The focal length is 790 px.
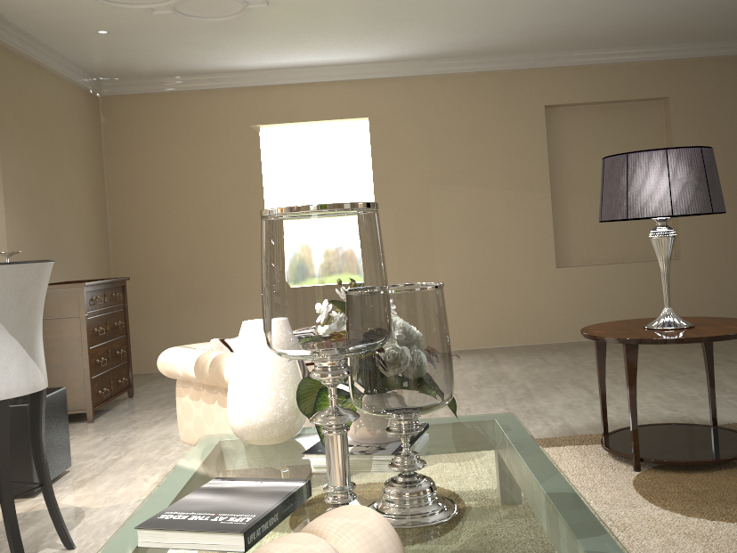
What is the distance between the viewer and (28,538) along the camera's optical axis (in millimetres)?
2750

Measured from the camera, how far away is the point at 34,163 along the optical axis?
508cm

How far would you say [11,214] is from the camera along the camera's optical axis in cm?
472

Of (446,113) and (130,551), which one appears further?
(130,551)

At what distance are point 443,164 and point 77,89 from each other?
288 cm

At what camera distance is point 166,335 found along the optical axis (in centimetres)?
646

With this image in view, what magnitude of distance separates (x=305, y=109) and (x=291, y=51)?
684mm

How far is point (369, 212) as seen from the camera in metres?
1.48

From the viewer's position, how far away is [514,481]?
570cm

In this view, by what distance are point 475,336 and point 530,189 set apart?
1279mm

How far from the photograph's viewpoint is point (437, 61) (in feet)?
20.7

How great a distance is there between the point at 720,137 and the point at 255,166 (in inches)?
150

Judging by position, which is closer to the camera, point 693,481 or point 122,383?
point 693,481

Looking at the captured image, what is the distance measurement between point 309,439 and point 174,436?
2727 mm

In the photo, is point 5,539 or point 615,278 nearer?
point 5,539

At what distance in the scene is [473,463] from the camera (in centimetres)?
599

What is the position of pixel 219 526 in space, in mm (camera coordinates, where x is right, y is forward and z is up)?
(-309, 1667, -518)

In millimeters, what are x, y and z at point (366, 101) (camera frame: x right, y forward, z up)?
(-18, 6365, 1428)

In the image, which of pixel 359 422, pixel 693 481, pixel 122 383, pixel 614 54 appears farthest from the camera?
pixel 614 54

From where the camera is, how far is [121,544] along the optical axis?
7.10 metres

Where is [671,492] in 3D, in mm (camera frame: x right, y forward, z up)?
(1010, 2637, -719)

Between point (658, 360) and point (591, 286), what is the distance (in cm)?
124

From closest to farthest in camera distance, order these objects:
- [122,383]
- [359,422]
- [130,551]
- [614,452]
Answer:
[359,422] → [614,452] → [122,383] → [130,551]
